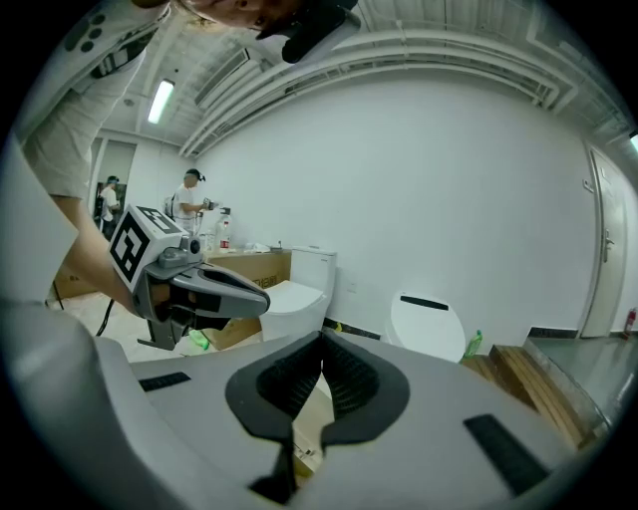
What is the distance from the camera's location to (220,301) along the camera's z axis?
0.371 feet

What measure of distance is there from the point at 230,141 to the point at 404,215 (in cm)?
289.1

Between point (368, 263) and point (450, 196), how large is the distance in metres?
0.800

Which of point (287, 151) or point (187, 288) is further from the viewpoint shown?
point (287, 151)

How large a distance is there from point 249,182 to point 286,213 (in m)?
0.821

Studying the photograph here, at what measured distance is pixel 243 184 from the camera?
179.6 centimetres

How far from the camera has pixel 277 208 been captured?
1535 mm

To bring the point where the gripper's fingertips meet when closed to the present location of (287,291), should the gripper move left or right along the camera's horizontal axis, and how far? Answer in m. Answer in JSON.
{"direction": "left", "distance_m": 0.238}

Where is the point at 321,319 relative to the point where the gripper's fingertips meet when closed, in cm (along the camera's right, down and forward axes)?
(-0.4, 44.0, 104.4)

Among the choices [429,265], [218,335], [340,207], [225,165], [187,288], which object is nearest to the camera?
[187,288]

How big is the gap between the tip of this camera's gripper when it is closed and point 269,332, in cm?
88.9

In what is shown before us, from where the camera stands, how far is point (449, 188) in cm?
84.8

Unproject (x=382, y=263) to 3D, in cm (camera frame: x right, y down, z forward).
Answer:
(45.7, 4.7, 111.6)

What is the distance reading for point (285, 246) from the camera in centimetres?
151.9

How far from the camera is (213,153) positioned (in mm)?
2243

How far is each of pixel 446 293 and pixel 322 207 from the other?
1.214 metres

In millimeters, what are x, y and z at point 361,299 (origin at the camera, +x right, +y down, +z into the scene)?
(319, 348, 1207)

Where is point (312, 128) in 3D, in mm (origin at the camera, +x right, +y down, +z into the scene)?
(-107, -1337, 1289)

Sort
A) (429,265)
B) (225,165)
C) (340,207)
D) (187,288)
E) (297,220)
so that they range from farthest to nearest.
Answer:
(225,165), (297,220), (340,207), (429,265), (187,288)

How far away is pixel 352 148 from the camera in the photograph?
113.8cm

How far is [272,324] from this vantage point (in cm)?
79.7

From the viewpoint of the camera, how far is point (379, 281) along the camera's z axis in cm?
113.5

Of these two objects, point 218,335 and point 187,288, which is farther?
point 218,335

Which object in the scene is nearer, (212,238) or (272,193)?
(212,238)

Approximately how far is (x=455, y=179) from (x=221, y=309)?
1.405 metres

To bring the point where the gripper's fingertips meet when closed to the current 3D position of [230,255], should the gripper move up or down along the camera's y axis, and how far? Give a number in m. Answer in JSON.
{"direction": "up", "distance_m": 0.065}

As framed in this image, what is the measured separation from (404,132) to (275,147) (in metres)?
1.381
